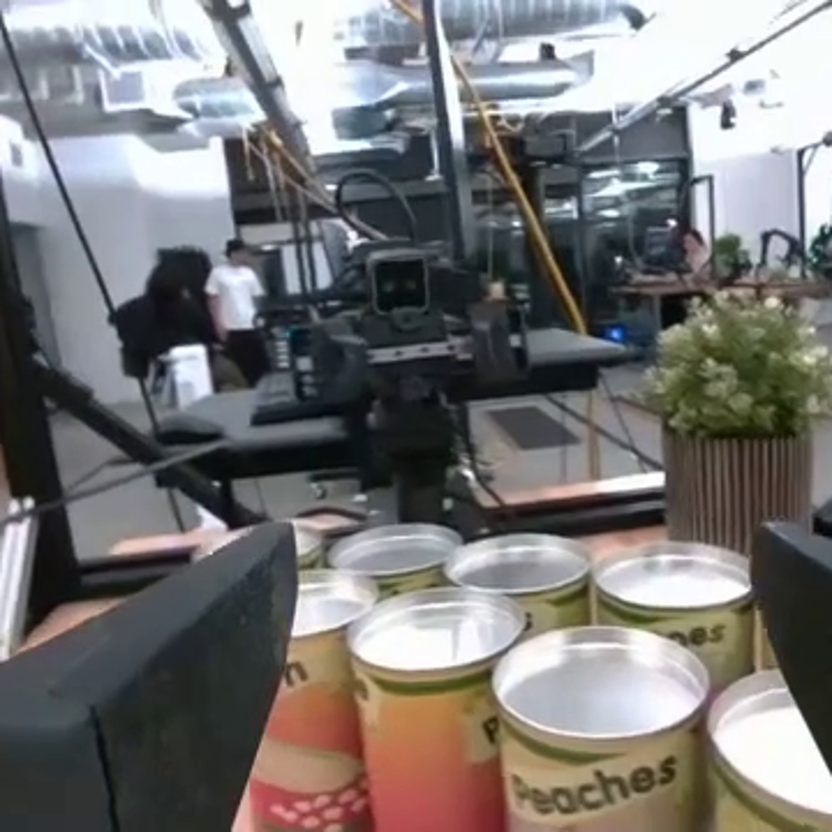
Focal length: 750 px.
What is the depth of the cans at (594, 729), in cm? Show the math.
True size: about 6.1 cm
Opposite edges: (500, 729), (703, 729)
Size in pixels = 703 - 500 = 203 px
Depth = focal length * true size / size in pixels = 750 * 6.1 / 203 = 22.5 cm
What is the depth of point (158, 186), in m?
4.465
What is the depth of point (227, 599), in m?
0.079
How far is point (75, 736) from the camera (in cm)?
5.4
